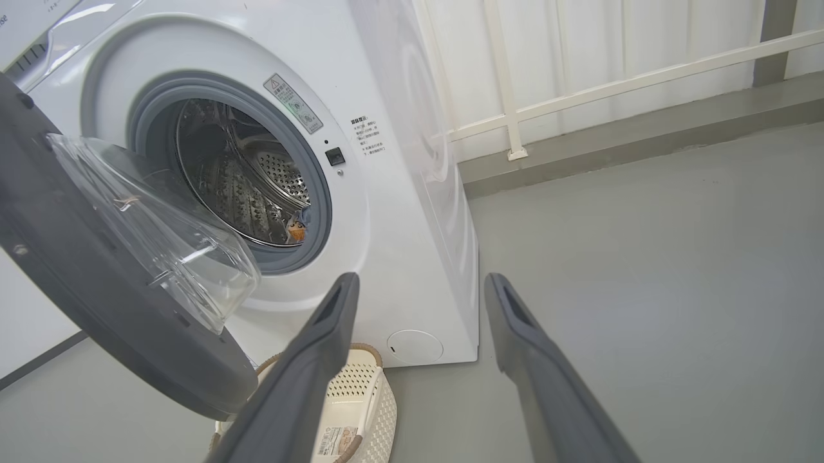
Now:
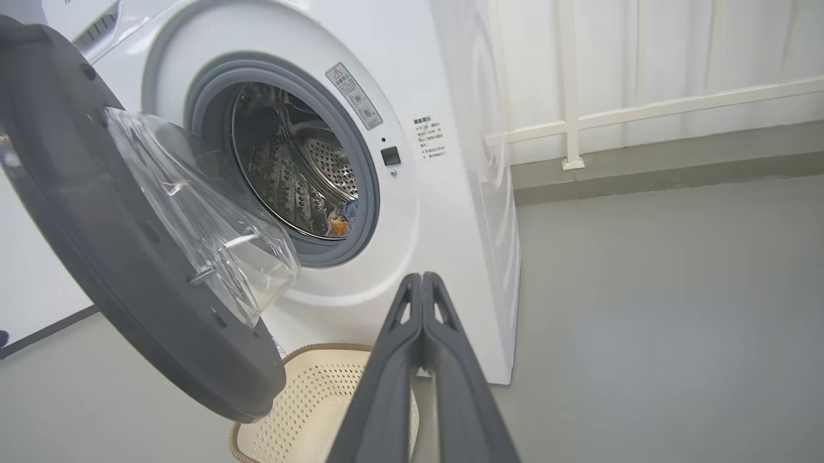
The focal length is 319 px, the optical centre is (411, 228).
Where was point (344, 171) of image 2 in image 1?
[297, 180]
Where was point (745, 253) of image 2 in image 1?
[672, 215]
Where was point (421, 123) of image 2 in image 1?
[358, 122]
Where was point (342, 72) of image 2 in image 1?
[278, 82]
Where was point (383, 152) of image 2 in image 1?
[328, 153]
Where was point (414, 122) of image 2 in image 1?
[352, 122]
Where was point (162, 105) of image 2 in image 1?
[103, 129]
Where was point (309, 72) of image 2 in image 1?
[247, 85]
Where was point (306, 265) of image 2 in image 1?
[266, 273]
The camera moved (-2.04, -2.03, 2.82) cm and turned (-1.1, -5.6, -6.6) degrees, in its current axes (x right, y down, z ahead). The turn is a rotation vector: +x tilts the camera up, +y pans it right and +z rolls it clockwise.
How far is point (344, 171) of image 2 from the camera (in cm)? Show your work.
Match in image 1: (297, 180)
Lens distortion: small
Corrected for the turn = (297, 180) rotated by (1.1, 5.6, 6.6) degrees = (337, 164)
Parallax in x = 337 - 344 = -7 px, too small to triangulate
Depth by eye ≈ 73.9 cm
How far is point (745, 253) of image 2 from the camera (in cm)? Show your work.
Match in image 1: (672, 215)
Lens distortion: too large to triangulate
Depth by eye ≈ 63.2 cm
